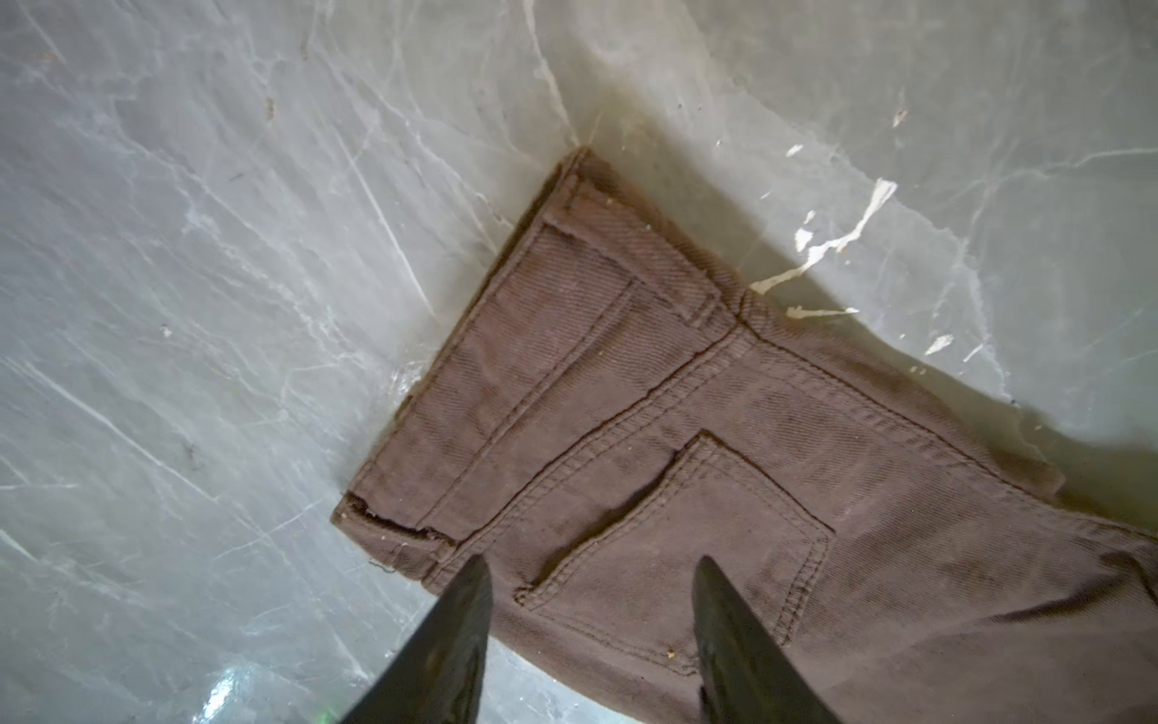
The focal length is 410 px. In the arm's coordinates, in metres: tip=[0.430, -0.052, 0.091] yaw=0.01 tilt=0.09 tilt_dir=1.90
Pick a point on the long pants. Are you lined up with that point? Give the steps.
Long pants: pixel (625, 388)
Spot straight below the gripper: (587, 413)
Offset right in the picture: about 0.015 m
Offset up in the picture: about 0.011 m
Picture right, in the arm's axes = (cos(yaw), sin(yaw)) = (cos(0.01), sin(0.01)) = (1.000, 0.010)
Picture up, in the arm's axes = (-sin(yaw), cos(yaw)) = (-0.010, 1.000)
Move = offset right * picture right + offset up * picture up = 0.015 * (1.000, 0.010) + 0.011 * (-0.010, 1.000) = (0.015, 0.011) m
Target = tip + move = (0.430, -0.052) + (0.015, 0.011) = (0.445, -0.041) m
Length of the move = sqrt(0.015^2 + 0.011^2) = 0.019 m
Lined up (within 0.02 m)? 0.019 < 0.02, so yes
